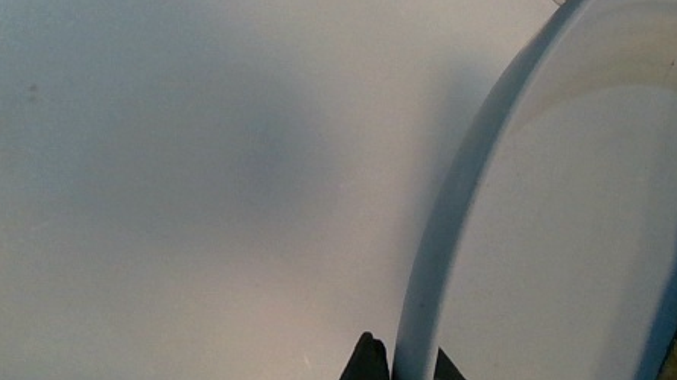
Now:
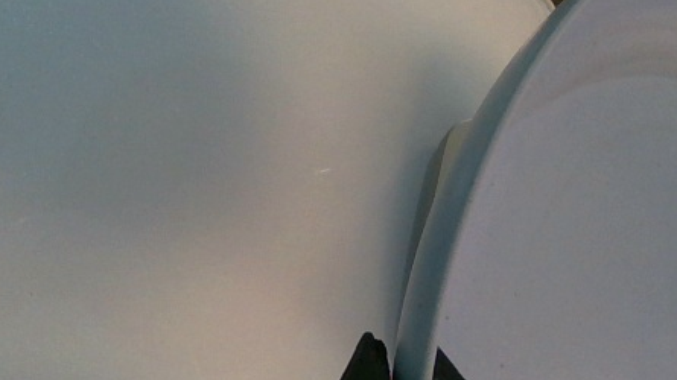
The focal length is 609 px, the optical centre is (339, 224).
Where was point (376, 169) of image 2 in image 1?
[400, 181]
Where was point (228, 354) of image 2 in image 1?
[251, 365]
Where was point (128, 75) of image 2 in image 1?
[155, 85]
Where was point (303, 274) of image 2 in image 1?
[326, 285]
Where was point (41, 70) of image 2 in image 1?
[70, 80]
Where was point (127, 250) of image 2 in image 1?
[151, 258]
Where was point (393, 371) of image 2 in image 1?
on the gripper
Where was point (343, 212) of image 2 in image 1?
[366, 223]
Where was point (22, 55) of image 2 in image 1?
[51, 65]
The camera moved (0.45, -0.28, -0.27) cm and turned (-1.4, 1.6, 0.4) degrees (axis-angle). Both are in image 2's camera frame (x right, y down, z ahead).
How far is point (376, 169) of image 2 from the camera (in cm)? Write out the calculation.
Same point in image 1: (400, 181)
Lens distortion: small
Corrected for the turn = (400, 181) rotated by (1.4, -1.6, -0.4) degrees = (383, 166)
Disparity in x = 383 - 376 = 7 px, too small to triangulate
Estimated depth ≈ 51.4 cm
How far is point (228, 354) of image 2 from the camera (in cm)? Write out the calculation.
Same point in image 1: (251, 365)
Lens distortion: small
Corrected for the turn = (251, 365) rotated by (1.4, -1.6, -0.4) degrees = (235, 351)
Disparity in x = 235 - 228 = 7 px, too small to triangulate
Estimated depth ≈ 41.5 cm
